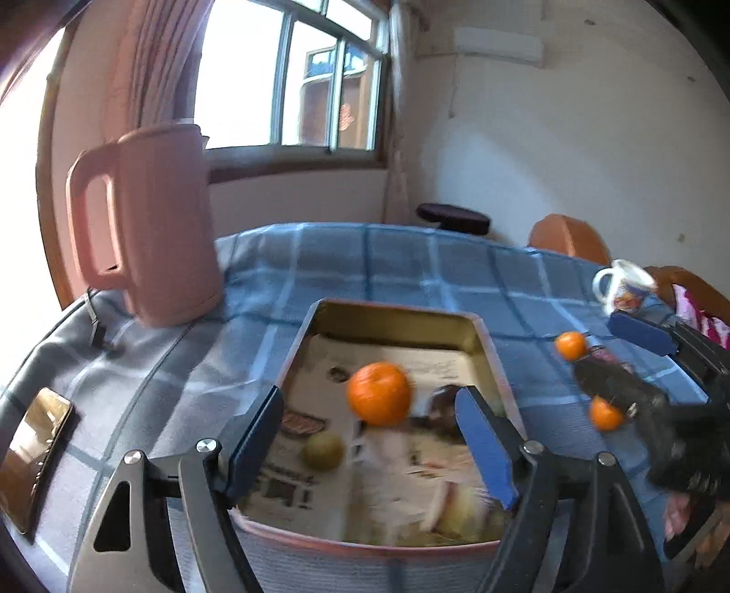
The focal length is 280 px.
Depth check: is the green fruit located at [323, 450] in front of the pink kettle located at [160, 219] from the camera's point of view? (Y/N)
Y
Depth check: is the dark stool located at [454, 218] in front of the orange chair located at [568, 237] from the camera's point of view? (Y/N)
N
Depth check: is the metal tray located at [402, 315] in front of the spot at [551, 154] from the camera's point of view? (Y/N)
Y
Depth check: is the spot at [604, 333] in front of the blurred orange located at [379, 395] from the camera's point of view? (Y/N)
N
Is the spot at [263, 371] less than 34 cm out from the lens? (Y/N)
Y
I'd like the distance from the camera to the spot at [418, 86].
Depth: 196.8 cm.
